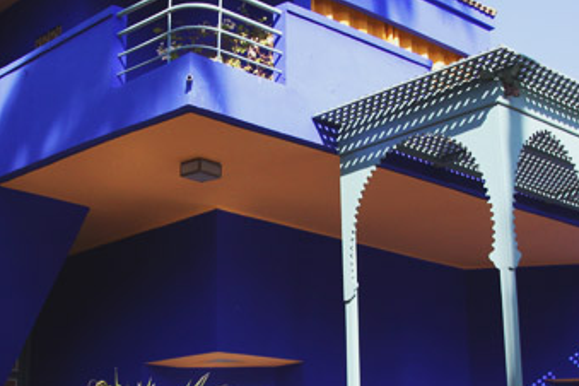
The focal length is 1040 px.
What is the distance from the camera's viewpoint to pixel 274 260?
12.0m

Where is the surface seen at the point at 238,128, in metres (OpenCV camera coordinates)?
(-0.46, -0.57, 9.22)

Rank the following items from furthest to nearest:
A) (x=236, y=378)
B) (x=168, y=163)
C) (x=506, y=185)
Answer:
(x=236, y=378), (x=168, y=163), (x=506, y=185)

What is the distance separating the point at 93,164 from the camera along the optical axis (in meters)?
9.99

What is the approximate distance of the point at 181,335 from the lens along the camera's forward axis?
37.2 feet

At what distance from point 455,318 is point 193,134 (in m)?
6.11

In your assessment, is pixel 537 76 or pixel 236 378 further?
pixel 236 378

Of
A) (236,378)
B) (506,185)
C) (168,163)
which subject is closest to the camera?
(506,185)

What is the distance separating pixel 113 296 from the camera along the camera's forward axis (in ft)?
40.6

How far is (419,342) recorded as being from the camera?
13373mm

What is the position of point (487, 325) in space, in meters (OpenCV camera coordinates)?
(2.65, 1.78, 14.19)

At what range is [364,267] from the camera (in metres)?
13.0

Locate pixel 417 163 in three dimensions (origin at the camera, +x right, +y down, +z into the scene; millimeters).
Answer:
(1287, -302, 10617)

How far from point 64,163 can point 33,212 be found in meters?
1.22

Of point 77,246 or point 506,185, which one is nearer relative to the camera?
point 506,185

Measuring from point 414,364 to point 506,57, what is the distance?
5813 millimetres

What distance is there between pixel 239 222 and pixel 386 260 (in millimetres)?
2494

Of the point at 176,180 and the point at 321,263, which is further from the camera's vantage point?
the point at 321,263

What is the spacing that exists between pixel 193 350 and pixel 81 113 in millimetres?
3042

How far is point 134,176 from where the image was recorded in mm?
10431

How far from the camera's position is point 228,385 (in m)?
11.8

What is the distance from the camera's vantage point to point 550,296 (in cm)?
1422

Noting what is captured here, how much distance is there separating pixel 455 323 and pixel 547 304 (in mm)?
1272
